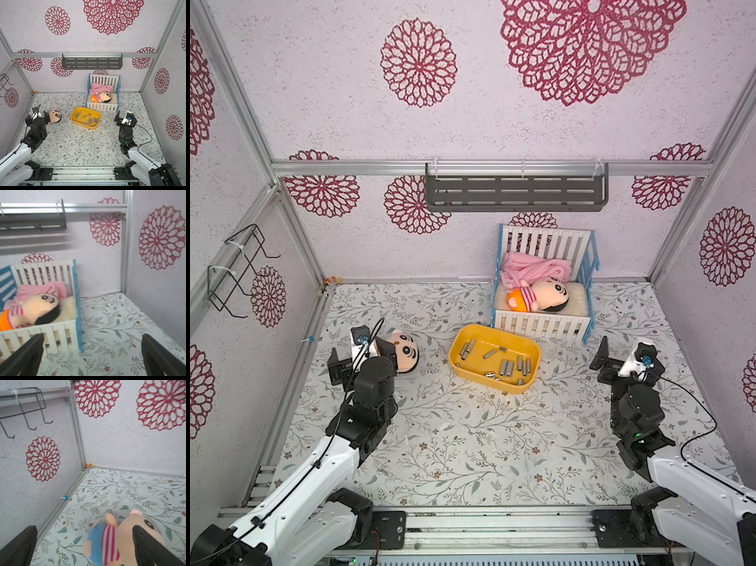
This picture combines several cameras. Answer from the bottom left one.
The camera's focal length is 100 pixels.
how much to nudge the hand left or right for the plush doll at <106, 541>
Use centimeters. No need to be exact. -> right by 4
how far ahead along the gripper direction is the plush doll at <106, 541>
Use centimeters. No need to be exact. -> 8
